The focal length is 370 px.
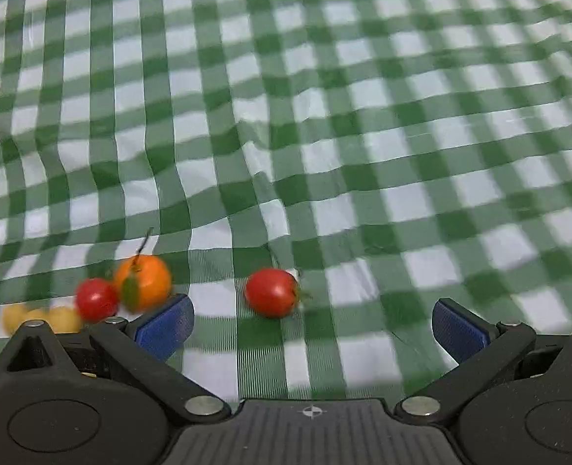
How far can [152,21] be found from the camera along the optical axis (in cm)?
34.4

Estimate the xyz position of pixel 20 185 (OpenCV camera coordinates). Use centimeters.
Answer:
(-28.4, -4.4, 31.5)

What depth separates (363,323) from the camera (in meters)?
0.213

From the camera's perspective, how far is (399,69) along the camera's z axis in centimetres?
32.3

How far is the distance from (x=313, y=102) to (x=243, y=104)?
0.066 m

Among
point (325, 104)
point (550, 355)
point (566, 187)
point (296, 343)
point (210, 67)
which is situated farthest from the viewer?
point (210, 67)

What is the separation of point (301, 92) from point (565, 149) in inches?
10.23

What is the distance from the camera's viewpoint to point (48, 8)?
0.316 m

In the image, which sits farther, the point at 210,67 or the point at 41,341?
the point at 210,67

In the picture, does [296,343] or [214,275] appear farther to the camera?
[214,275]

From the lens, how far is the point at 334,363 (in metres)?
0.195

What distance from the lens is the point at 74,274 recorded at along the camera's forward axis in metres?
0.258

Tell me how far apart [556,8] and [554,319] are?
420mm

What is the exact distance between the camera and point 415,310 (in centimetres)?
21.1

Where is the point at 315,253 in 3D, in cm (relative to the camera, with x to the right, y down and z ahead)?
(2.0, 1.4, 25.4)

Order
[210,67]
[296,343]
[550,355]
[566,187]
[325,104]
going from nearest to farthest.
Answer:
[550,355]
[296,343]
[566,187]
[325,104]
[210,67]

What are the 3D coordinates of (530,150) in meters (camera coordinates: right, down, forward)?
(0.217, -0.071, 0.268)

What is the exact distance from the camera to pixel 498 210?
0.248 m

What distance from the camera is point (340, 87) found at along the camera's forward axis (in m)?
0.328

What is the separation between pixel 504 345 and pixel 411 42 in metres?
0.351

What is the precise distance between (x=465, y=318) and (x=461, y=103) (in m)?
0.270

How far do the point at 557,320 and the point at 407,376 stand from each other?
0.338ft

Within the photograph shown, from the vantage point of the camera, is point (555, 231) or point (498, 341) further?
point (555, 231)
